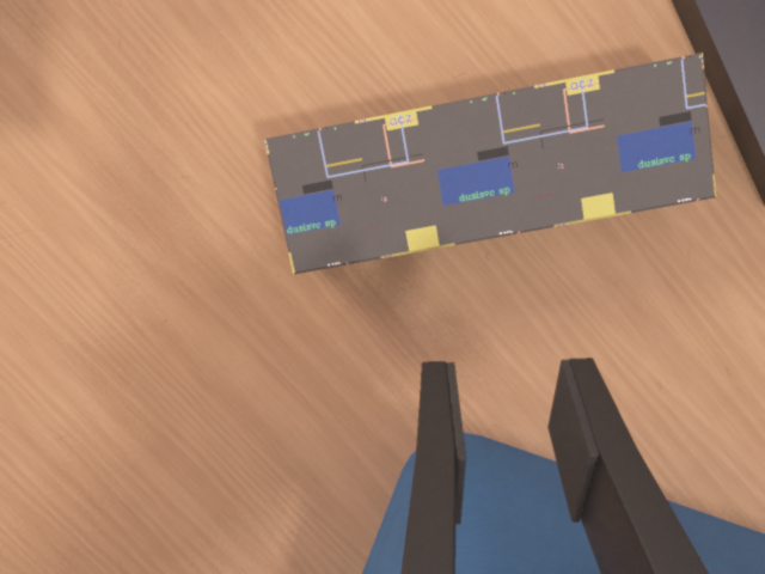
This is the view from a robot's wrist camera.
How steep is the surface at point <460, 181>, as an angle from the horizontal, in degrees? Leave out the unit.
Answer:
0
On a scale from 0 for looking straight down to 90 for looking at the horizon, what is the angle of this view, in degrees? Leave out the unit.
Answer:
11
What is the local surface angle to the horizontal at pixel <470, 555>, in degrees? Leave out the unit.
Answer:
90
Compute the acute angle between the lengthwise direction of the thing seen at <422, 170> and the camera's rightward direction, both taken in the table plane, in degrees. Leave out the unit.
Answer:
11
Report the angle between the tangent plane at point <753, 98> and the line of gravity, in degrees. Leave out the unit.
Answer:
90
